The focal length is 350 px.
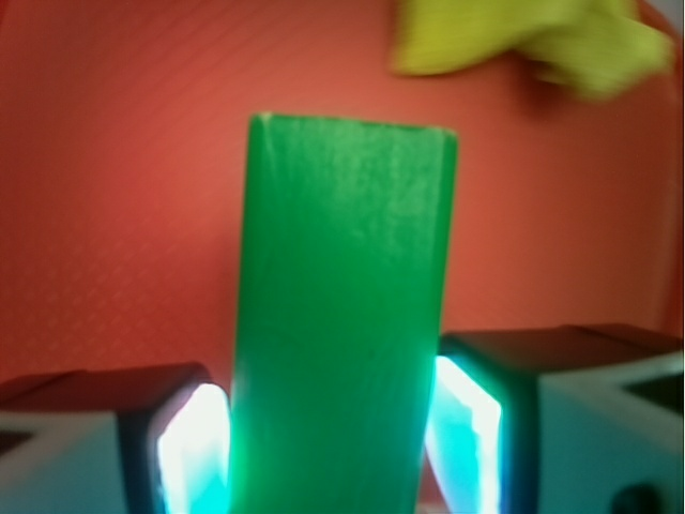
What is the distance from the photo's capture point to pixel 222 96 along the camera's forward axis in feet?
0.490

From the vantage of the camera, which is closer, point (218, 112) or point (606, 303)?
point (218, 112)

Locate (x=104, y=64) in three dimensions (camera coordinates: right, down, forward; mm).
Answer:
(-94, -84, 141)

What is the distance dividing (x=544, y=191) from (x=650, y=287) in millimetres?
96

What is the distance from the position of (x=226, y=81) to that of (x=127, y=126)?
0.046 metres

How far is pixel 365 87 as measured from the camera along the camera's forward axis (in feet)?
0.515

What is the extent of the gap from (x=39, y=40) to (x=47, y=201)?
71 mm

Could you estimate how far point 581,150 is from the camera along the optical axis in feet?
0.575

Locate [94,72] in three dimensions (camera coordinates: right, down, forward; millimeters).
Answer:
(-98, -81, 141)

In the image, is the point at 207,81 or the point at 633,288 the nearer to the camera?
the point at 207,81

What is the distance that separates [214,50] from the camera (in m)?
0.147

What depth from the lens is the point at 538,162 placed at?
0.566 feet

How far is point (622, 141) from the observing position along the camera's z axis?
7.01 inches

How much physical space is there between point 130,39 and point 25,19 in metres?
0.051

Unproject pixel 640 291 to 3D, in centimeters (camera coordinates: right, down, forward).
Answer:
(18.4, 1.7, 19.0)

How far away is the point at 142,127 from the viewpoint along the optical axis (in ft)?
0.481

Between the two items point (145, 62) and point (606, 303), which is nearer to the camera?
point (145, 62)

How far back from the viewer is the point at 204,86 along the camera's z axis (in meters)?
0.148

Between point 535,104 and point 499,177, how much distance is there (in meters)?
0.041

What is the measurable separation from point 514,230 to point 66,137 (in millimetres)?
212

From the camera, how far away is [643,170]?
0.182m
